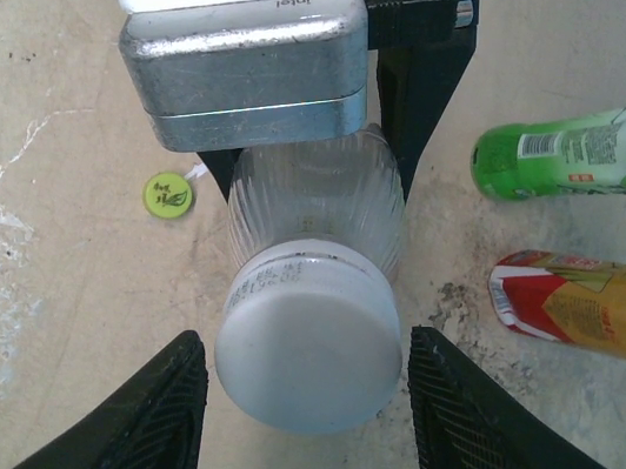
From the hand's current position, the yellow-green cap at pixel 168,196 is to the left.
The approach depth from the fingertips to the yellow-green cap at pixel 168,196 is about 18.6 cm.
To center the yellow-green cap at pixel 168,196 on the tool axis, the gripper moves 8.8 cm left and 6.2 cm down.
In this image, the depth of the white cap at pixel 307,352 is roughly 9.5 cm.
